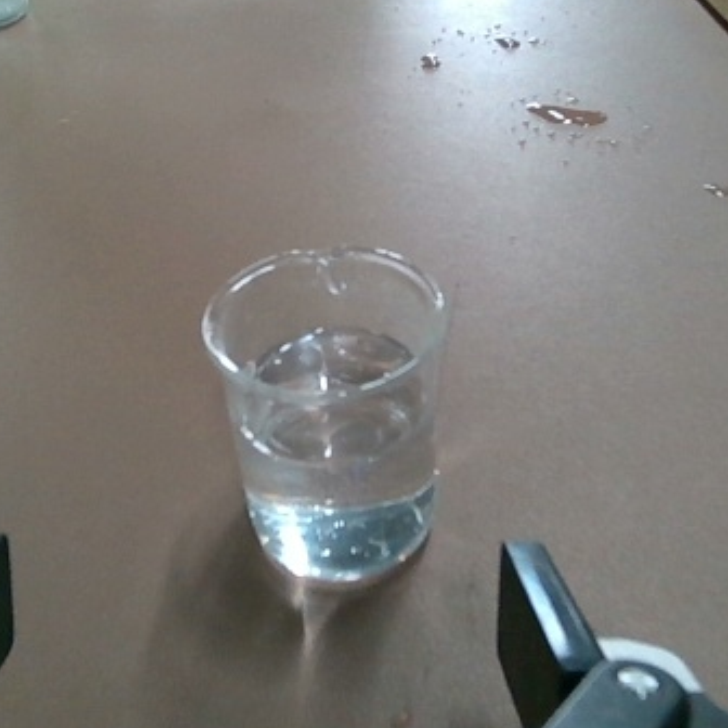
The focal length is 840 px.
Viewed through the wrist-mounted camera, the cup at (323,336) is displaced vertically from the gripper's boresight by 3 cm up.
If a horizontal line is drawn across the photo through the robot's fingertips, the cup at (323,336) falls above it.
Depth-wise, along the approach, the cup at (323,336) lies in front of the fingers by 5 cm.
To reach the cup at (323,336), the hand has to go right.
